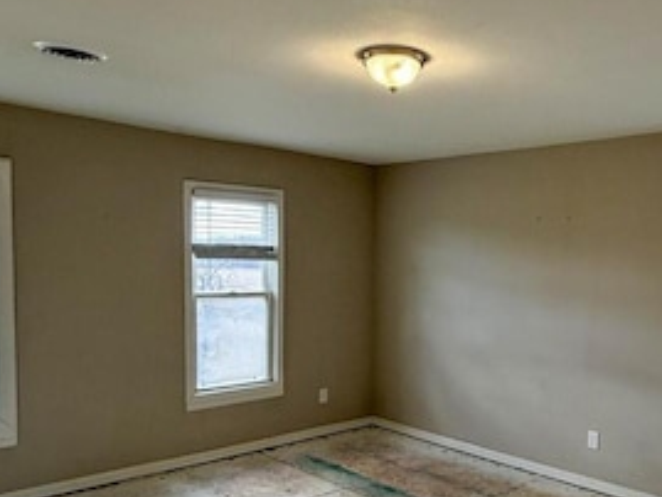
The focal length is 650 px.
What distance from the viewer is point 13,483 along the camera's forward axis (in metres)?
4.35

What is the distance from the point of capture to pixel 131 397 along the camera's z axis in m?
4.78

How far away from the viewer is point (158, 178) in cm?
492

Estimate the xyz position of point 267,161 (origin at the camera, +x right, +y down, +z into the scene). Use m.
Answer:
(-0.43, -0.66, 5.42)

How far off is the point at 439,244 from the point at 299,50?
9.21ft

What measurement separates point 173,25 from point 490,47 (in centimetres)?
123

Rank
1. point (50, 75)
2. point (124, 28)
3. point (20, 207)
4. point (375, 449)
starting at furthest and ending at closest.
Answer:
point (375, 449) > point (20, 207) > point (50, 75) > point (124, 28)

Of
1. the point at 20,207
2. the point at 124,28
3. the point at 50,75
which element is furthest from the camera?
the point at 20,207

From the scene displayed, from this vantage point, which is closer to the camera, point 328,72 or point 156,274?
point 328,72

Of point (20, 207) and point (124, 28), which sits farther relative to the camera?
point (20, 207)

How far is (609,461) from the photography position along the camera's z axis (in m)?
4.00

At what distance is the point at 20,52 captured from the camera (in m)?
3.33

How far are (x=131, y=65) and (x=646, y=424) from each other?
3538mm

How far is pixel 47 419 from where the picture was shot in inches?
176

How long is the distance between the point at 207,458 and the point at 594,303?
311cm

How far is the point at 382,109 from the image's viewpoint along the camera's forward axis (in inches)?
153

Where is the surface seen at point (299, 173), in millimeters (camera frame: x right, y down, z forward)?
(-190, -589, 5599)

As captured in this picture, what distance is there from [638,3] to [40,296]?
382 centimetres

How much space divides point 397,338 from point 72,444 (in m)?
2.62

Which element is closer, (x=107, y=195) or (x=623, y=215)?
(x=623, y=215)

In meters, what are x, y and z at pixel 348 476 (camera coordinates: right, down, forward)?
(0.16, 1.66, 4.61)

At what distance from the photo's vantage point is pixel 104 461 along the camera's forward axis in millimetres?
4667

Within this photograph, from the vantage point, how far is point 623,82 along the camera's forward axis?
293 centimetres
